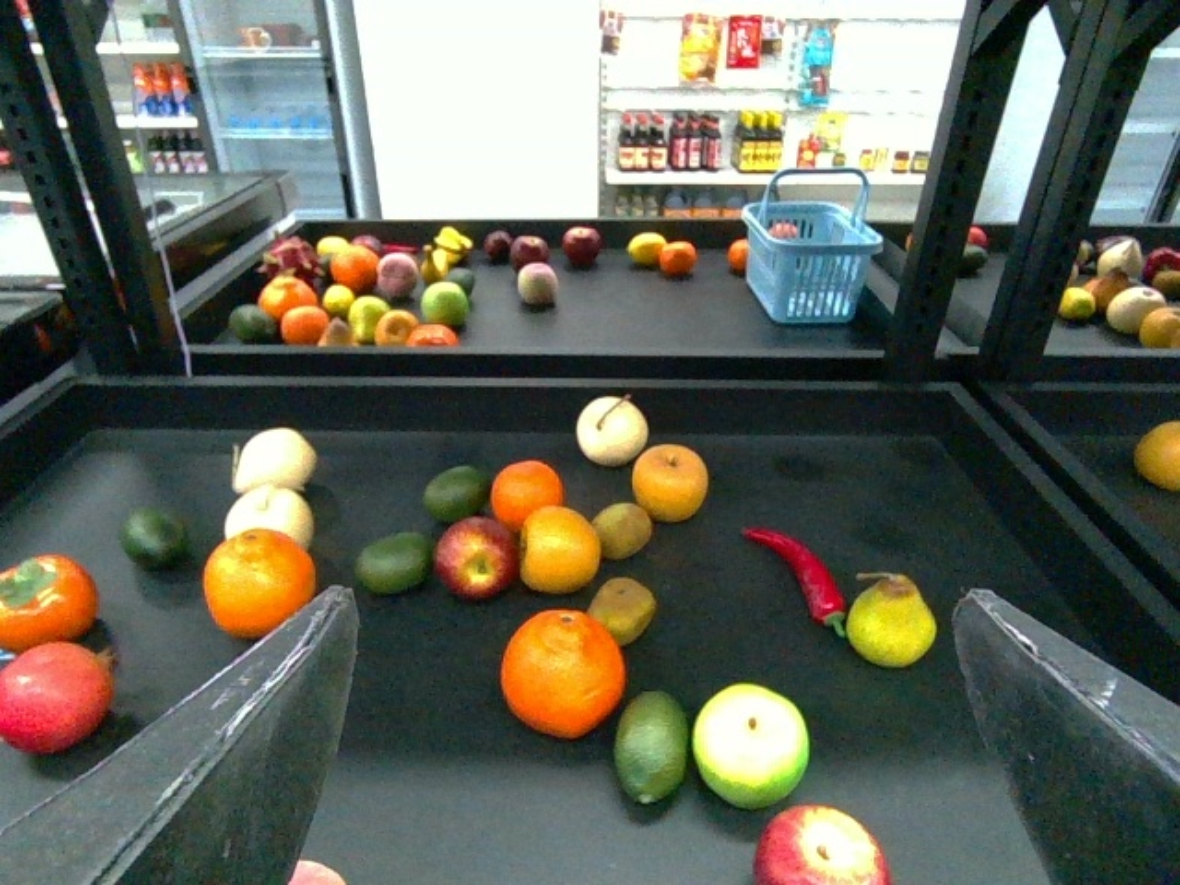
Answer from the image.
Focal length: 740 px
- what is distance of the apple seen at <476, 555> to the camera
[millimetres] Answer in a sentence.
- The apple seen at <476, 555> is at a depth of 718 millimetres.
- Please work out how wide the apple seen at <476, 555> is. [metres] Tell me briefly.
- Measured across, the apple seen at <476, 555> comes to 0.080 metres.
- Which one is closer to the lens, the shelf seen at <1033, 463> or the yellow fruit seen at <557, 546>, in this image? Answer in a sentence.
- Depth-wise, of the shelf seen at <1033, 463> and the yellow fruit seen at <557, 546>, the nearer is the yellow fruit.
